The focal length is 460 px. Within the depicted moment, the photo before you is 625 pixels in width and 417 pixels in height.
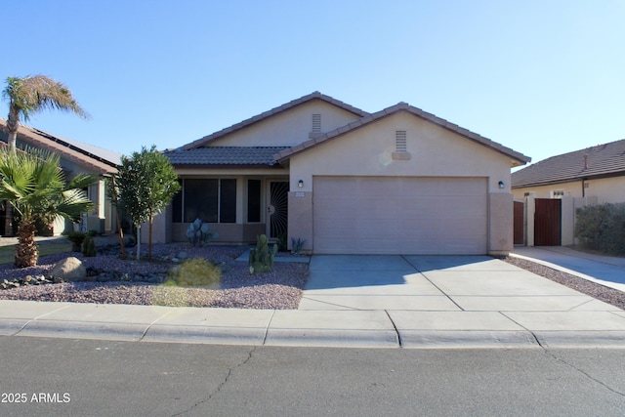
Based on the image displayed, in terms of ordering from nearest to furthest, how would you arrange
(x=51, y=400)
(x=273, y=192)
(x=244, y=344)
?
(x=51, y=400)
(x=244, y=344)
(x=273, y=192)

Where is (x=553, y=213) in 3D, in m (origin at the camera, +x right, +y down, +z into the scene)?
(9.05, 0.18, 17.41)

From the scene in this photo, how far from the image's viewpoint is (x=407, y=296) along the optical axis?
8648 mm

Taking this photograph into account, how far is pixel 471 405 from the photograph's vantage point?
428cm

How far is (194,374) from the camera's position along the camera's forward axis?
4941 millimetres

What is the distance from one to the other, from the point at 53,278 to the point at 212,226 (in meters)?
7.12

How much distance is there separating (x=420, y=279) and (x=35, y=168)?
886 centimetres

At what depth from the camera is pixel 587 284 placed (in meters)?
9.84

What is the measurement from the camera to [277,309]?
757cm

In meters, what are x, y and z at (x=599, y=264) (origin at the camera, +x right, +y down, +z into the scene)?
(7.96, 1.54, 12.85)

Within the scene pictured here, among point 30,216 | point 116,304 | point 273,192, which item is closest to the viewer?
point 116,304

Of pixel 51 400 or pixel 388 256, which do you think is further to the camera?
pixel 388 256

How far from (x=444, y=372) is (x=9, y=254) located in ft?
43.1

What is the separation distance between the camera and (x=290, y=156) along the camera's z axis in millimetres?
13383

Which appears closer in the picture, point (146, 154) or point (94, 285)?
point (94, 285)

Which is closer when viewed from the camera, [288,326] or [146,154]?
[288,326]

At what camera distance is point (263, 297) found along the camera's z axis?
26.7 ft

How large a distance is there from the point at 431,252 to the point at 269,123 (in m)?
8.20

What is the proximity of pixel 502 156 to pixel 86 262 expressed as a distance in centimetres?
1154

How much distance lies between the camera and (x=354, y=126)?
13078mm

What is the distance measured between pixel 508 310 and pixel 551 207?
11.4 meters

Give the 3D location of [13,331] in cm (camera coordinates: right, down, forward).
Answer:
(-412, 170, 638)

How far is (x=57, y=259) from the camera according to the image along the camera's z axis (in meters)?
12.0
